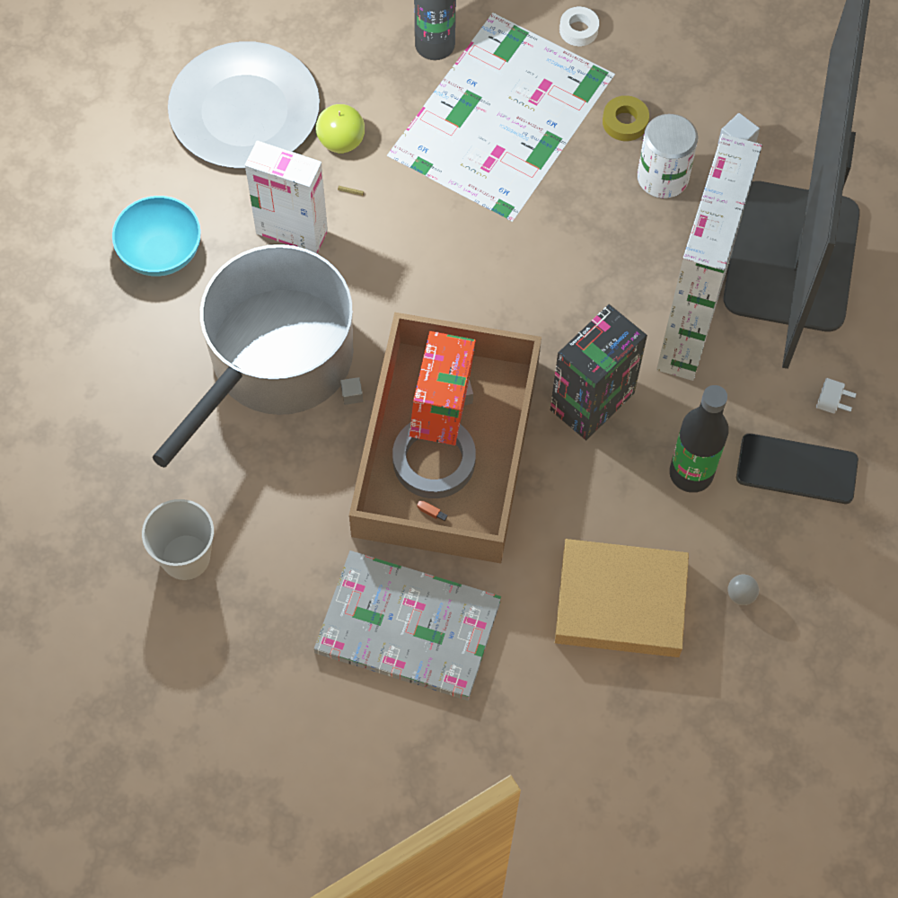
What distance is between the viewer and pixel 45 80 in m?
2.795

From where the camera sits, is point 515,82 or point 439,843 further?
point 515,82

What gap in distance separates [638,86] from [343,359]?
25.35 inches

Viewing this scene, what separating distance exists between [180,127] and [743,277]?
83.1cm

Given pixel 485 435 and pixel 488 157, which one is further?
pixel 488 157

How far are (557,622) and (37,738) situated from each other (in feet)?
2.196

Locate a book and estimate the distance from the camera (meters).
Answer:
[408, 625], 2.433 meters

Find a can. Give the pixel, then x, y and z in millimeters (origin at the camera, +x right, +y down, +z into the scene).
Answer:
(667, 155), at (301, -404, 2622)

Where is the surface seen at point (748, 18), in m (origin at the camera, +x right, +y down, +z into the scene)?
(0.448, -0.645, 2.852)

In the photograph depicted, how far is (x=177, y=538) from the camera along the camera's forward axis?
2.493 m

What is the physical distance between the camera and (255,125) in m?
2.761

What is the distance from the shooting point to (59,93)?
109.65 inches

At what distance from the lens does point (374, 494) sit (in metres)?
2.523

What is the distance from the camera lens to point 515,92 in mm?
2793

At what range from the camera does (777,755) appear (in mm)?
2384

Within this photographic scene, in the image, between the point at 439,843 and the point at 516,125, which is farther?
the point at 516,125

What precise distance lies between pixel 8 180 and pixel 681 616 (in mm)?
1141

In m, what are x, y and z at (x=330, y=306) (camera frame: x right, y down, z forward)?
(-0.165, -0.197, 2.638)

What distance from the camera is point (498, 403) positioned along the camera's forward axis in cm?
258.0
